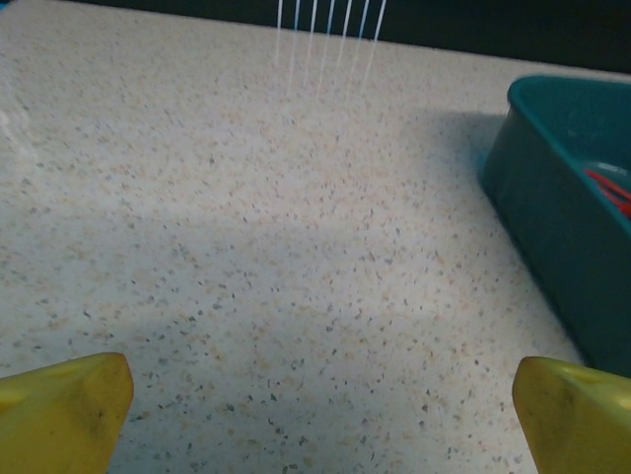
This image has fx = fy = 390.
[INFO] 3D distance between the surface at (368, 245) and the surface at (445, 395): 87 millimetres
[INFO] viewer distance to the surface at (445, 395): 164 millimetres
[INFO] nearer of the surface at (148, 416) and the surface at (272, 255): the surface at (148, 416)
